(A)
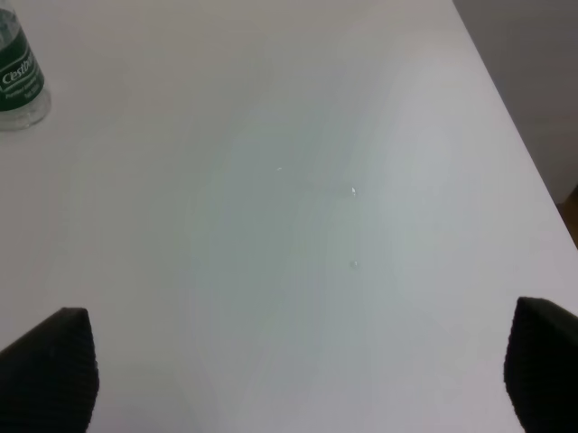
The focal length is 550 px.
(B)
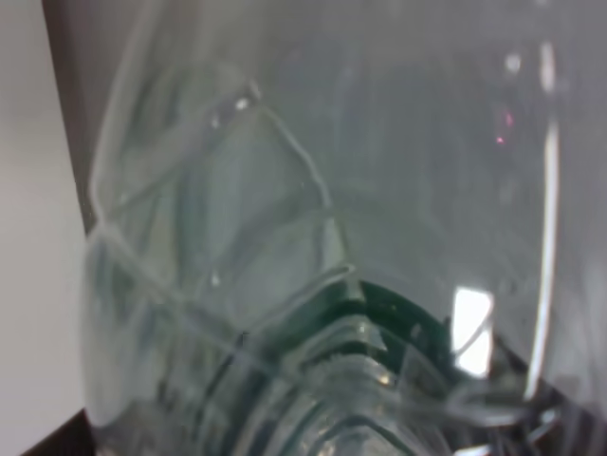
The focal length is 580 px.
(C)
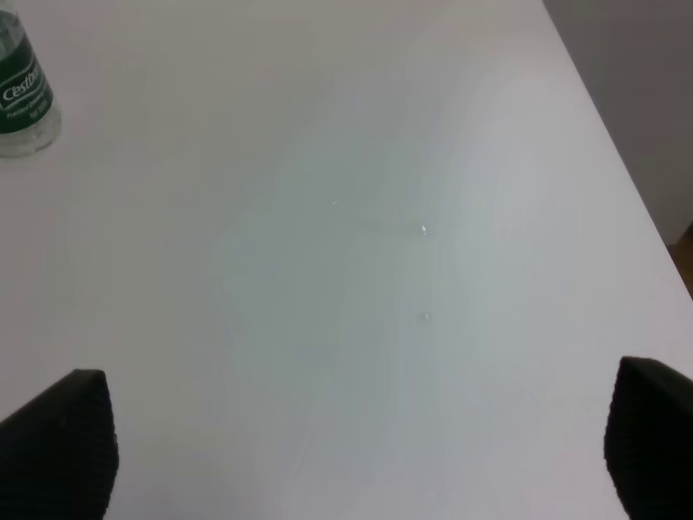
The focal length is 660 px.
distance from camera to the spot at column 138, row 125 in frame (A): 16.3 inches
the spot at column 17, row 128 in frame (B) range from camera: 9.3 inches
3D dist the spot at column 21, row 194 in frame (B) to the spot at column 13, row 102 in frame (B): 1.5 inches
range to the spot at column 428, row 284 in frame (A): 14.2 inches
